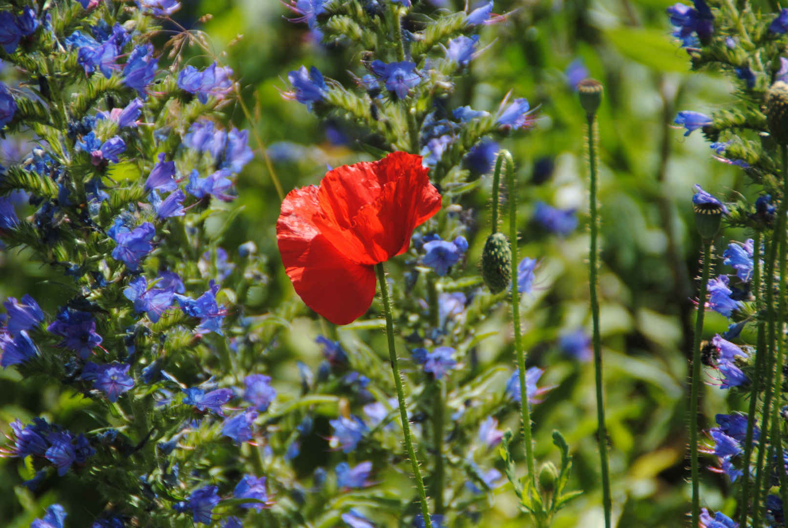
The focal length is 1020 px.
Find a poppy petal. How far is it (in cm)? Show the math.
Position in the image: (321, 263)
Endpoints: (285, 199), (354, 320)
Span in the image = sqrt((354 - 285)^2 + (320 - 199)^2) = 139 px
Real span ≈ 4.5 cm
Depth = focal length * real span / span in the image = 1020 * 4.5 / 139 = 33.0 cm
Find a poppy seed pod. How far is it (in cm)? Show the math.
Position in the image: (496, 262)
Endpoints: (496, 232), (496, 292)
Span in the image = 292 - 232 = 60 px
Real span ≈ 2.0 cm
Depth = focal length * real span / span in the image = 1020 * 2.0 / 60 = 34.0 cm
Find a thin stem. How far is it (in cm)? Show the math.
Position in the image: (517, 311)
Endpoints: (505, 150), (531, 481)
Span in the image = sqrt((531 - 505)^2 + (481 - 150)^2) = 332 px
Real span ≈ 10.7 cm
Depth = focal length * real span / span in the image = 1020 * 10.7 / 332 = 32.9 cm
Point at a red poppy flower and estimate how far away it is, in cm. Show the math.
Position in the image: (352, 231)
Endpoints: (299, 294), (417, 157)
Span in the image = sqrt((417 - 299)^2 + (294 - 157)^2) = 181 px
Real span ≈ 5.8 cm
Depth = focal length * real span / span in the image = 1020 * 5.8 / 181 = 32.7 cm
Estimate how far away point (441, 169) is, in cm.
40.1
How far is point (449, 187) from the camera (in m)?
0.408
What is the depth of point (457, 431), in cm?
43.7
